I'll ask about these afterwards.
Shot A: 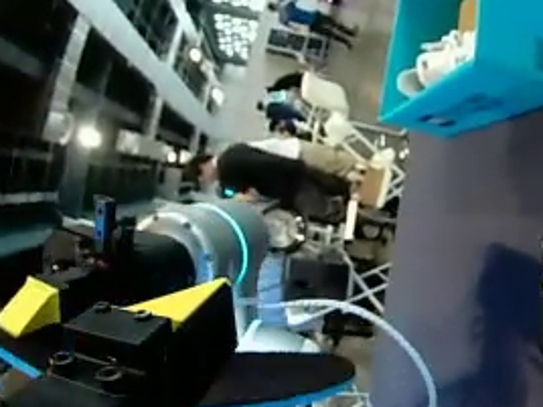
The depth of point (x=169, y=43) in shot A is 7.58 m.
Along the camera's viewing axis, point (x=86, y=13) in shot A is 5.74 m out.
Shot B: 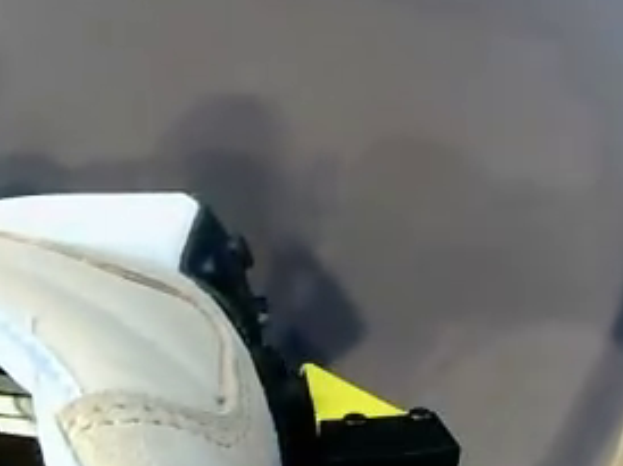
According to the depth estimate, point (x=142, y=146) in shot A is 7.75 m from the camera.
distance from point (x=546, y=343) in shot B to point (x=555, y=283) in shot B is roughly 0.06 m
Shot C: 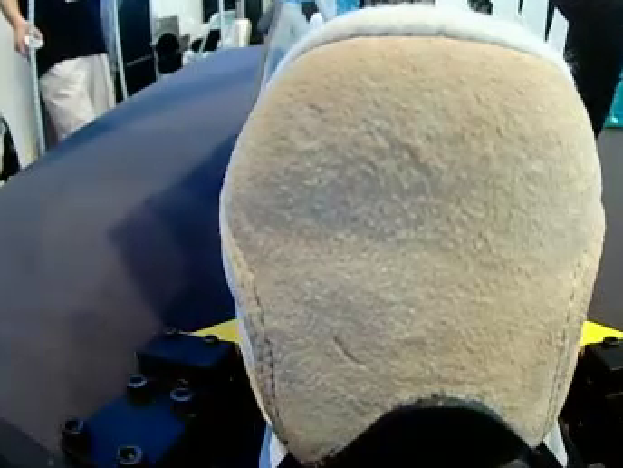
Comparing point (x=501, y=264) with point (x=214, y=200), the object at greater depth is point (x=214, y=200).
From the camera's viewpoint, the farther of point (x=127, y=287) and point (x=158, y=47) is point (x=158, y=47).
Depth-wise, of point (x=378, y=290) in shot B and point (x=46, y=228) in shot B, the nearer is point (x=46, y=228) in shot B.
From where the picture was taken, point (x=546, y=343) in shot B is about 0.43 m away.
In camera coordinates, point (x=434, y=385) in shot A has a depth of 0.65 m.
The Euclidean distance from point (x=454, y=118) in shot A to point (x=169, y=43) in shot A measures 7.87 m.
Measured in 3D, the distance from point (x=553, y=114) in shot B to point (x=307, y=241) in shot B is 0.26 m.
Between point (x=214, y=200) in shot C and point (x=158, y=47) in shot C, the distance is 3.41 m.
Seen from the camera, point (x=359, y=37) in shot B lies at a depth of 0.37 m.
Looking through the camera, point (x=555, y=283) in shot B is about 0.43 m away.
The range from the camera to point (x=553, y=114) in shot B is 0.41 m.
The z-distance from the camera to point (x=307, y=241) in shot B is 0.38 m.
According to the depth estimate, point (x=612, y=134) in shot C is 0.28 m from the camera.
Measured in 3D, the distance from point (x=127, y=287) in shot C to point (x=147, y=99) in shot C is 0.43 m.
